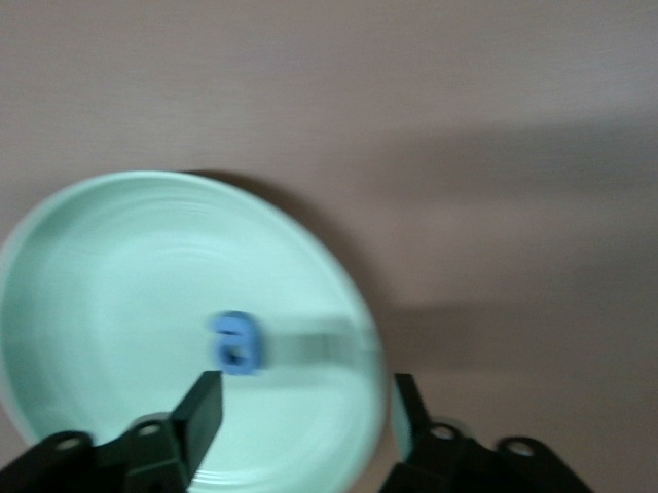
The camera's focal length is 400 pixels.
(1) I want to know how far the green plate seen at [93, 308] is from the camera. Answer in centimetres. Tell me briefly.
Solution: It's about 21.8 cm away.
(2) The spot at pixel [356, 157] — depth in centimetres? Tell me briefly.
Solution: 18.6 cm.
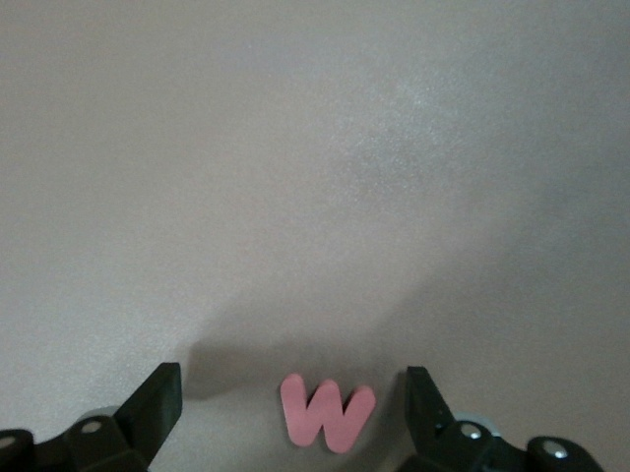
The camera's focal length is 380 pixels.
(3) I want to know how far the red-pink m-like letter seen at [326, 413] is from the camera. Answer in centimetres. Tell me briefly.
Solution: It's about 14.1 cm away.
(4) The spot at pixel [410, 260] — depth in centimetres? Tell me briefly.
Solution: 15.3 cm.
